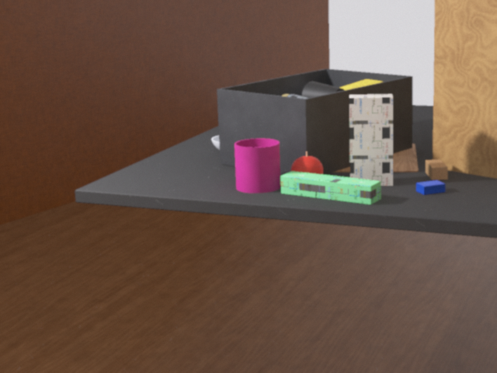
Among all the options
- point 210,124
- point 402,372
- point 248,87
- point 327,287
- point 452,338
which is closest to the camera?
point 248,87

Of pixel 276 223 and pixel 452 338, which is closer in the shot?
pixel 452 338

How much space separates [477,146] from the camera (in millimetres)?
2025

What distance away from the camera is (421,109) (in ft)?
9.17

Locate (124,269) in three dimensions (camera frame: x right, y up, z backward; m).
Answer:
(-0.555, -0.371, -4.378)

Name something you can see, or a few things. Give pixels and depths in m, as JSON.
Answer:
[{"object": "box", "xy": [331, 187], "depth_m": 1.887}]

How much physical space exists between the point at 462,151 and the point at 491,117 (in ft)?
0.35

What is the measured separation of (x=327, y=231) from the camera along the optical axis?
4.83 meters

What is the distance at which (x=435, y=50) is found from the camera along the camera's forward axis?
2.05 meters

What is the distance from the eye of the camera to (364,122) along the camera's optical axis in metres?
1.95

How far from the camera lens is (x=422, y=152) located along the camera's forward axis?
2263mm

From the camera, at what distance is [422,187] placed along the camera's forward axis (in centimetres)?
190.6

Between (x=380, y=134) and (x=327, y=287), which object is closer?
(x=380, y=134)

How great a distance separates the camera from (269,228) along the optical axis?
4.91 metres

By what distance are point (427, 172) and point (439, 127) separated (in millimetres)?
105

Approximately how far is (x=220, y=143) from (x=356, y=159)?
0.36 metres

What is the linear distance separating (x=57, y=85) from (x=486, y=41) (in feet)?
12.19

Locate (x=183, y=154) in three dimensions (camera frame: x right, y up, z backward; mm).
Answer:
(-155, 77, -2340)
